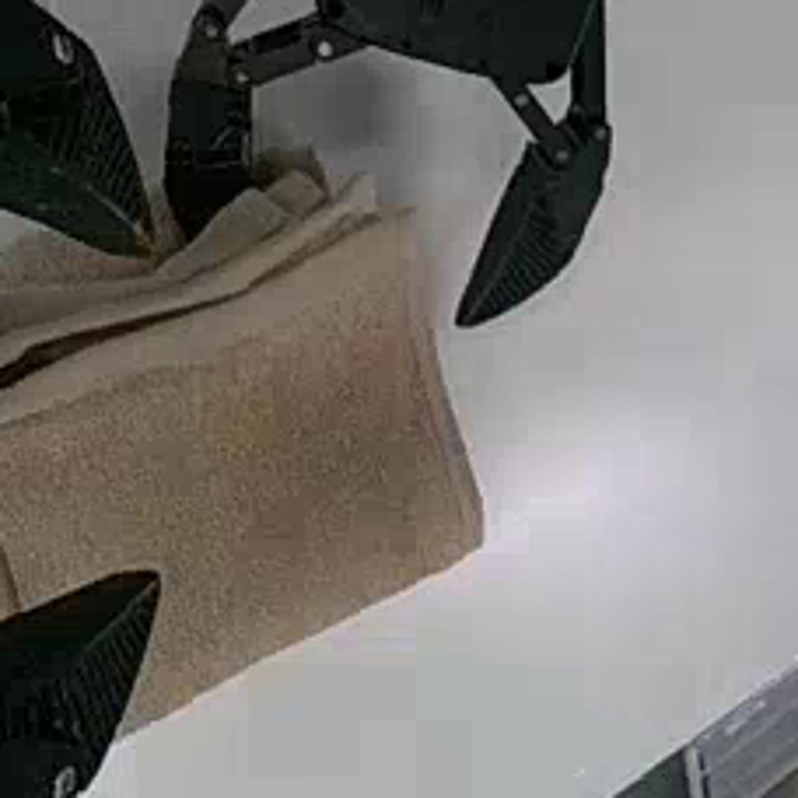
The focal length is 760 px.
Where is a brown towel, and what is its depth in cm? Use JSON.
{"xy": [180, 421], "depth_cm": 27.7}
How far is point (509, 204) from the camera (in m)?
0.289
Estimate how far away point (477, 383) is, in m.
0.374
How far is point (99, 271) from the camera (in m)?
0.268
